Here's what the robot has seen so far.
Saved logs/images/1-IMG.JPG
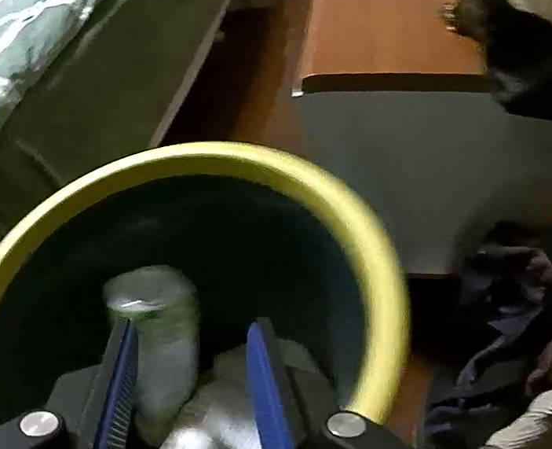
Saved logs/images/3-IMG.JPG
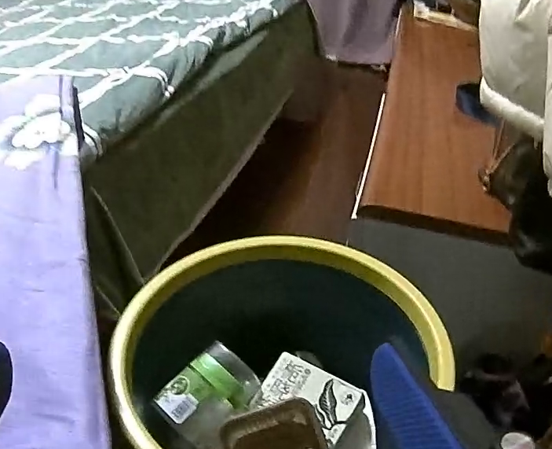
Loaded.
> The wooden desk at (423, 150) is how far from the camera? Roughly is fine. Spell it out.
Eighty-two centimetres
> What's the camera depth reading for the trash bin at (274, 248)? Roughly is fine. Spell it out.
Forty centimetres
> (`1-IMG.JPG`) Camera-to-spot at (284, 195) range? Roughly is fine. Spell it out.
Twenty-seven centimetres
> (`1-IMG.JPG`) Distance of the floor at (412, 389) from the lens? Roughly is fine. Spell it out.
Eighty-one centimetres
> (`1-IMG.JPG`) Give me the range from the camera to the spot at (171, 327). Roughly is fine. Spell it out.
Thirty centimetres
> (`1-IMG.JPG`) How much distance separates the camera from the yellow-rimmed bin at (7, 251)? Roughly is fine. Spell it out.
Twenty-six centimetres
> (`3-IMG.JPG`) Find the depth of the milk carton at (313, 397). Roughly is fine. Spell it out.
Thirty-five centimetres
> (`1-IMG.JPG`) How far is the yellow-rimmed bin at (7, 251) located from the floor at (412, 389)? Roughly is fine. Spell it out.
Seventy-four centimetres
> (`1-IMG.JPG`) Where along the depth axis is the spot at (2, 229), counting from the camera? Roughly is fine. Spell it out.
Seventy-two centimetres
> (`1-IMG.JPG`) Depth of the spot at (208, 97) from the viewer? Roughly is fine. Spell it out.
One hundred sixty-one centimetres
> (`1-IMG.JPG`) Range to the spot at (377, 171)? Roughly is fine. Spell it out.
Sixty-two centimetres
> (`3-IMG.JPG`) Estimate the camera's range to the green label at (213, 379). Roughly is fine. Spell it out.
Thirty-four centimetres
